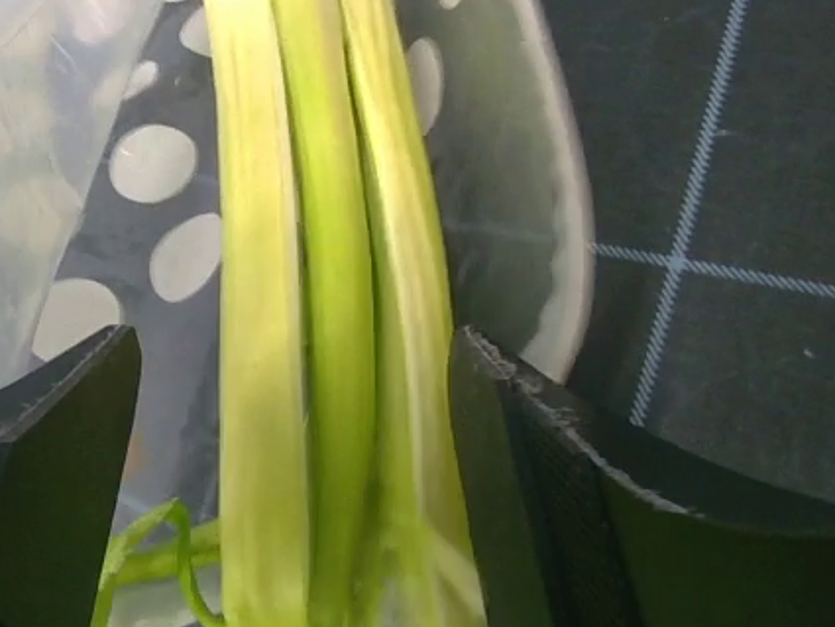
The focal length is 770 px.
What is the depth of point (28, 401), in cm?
10.2
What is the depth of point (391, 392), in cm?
16.1
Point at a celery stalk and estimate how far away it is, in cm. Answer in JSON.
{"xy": [264, 476], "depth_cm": 14.9}
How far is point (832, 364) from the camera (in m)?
0.169
